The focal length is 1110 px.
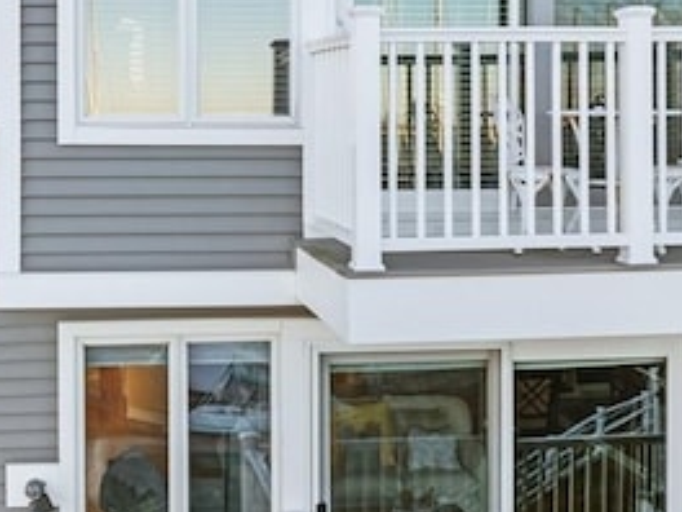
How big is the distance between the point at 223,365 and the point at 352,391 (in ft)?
2.40

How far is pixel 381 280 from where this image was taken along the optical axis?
15.9 ft

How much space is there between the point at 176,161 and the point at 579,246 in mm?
1963

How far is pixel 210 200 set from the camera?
565cm

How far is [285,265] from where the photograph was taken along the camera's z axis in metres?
5.74

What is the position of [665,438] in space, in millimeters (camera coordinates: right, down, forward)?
(1766, 1000, 6598)

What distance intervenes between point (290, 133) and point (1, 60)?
4.94 ft

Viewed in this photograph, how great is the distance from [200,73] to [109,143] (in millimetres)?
579

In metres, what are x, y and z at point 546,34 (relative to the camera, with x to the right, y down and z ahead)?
(0.87, -0.96, 4.95)

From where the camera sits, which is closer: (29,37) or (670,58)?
(29,37)

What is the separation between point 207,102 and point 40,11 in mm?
957

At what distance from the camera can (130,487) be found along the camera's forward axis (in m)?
5.88

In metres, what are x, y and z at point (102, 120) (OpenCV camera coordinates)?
(-1.20, -0.68, 5.47)

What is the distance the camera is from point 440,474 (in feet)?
20.6

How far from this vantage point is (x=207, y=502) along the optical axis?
19.6 ft

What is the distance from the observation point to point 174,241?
18.4 feet

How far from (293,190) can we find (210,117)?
0.56 m

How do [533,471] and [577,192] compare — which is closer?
[577,192]

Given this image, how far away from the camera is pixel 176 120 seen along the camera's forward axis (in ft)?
18.3

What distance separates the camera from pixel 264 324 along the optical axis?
19.4 ft
